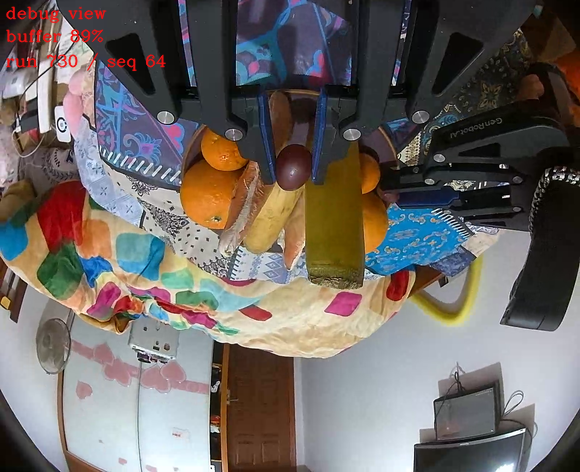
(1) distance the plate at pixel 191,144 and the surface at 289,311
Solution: around 47.0 centimeters
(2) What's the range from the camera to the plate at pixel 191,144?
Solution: around 14.7 centimeters
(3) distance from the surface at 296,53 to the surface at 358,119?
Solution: around 9.7 centimeters
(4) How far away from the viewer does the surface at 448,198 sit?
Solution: around 14.5 centimeters
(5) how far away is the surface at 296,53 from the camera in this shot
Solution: around 11.6 centimeters
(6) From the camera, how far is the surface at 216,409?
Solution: around 135.2 centimeters
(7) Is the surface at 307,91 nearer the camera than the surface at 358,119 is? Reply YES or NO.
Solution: NO
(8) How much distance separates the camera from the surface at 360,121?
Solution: around 6.8 centimeters
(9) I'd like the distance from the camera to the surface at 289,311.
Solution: around 53.2 centimeters
